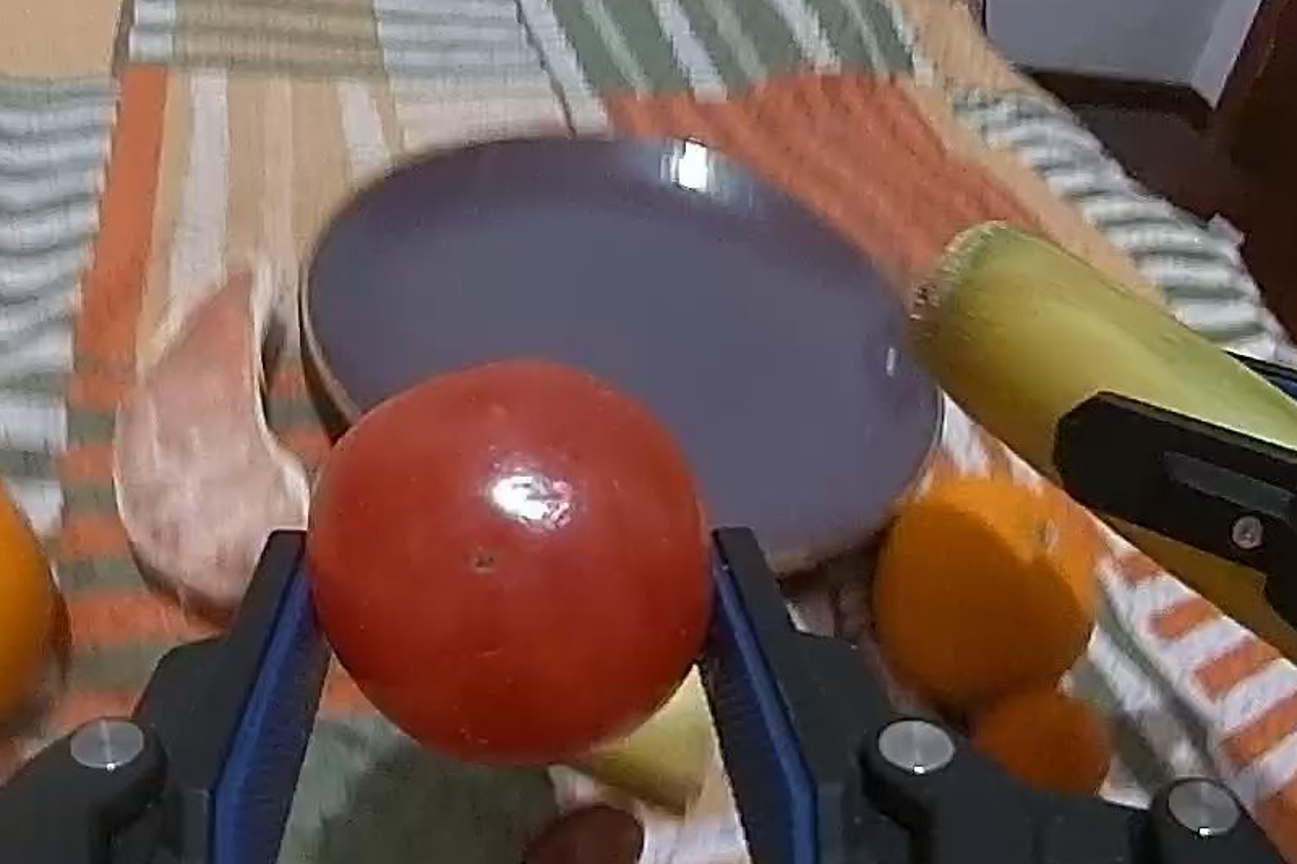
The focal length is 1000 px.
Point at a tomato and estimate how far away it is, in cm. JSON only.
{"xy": [509, 548], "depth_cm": 9.6}
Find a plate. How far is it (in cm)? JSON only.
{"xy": [654, 271], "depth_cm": 32.8}
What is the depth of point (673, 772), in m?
0.186
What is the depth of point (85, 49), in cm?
40.4
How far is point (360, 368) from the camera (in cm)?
25.8
